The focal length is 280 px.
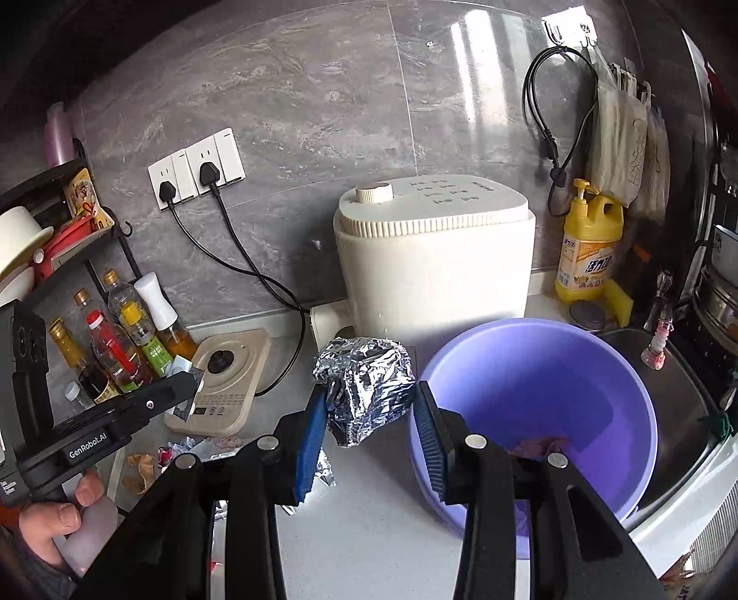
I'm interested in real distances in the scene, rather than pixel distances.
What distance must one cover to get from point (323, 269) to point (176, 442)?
1.294 ft

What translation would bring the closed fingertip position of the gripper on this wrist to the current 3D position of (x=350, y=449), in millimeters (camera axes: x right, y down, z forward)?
(-24, 132, 201)

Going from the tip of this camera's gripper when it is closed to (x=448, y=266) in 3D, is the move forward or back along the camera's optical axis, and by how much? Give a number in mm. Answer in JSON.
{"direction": "forward", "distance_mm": 92}

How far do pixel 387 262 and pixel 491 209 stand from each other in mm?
99

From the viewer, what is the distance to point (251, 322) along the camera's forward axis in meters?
0.52

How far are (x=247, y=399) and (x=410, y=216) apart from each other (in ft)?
1.13

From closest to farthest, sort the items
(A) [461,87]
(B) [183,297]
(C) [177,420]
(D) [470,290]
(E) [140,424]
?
(E) [140,424] < (D) [470,290] < (A) [461,87] < (C) [177,420] < (B) [183,297]

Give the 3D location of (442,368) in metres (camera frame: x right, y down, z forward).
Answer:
(0.055, 0.039, 0.208)

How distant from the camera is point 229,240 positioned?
430 mm

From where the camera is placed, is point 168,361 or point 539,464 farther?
point 168,361

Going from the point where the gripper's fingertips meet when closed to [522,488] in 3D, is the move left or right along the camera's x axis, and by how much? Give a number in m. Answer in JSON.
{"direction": "right", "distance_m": 0.043}

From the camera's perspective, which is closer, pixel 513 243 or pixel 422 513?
pixel 513 243

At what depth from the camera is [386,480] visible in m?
0.29

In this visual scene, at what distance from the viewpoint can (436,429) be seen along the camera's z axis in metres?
0.09

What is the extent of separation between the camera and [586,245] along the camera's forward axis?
379 millimetres

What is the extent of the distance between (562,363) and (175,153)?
59.0cm

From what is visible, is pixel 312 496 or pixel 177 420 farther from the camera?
pixel 177 420

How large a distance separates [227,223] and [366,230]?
0.31 meters

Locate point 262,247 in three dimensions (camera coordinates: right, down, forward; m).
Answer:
(-0.180, -0.117, 0.446)

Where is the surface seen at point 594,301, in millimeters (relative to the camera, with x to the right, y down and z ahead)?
(461, -32, 443)

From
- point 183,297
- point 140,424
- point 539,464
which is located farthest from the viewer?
point 183,297

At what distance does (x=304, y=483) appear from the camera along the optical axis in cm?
6.9

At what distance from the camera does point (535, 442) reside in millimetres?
249

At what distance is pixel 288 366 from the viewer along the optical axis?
42.7cm

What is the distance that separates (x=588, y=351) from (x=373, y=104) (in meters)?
0.41

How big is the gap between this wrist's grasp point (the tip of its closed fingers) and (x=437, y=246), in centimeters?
13.3

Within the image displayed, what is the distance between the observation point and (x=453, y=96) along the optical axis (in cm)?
31.4
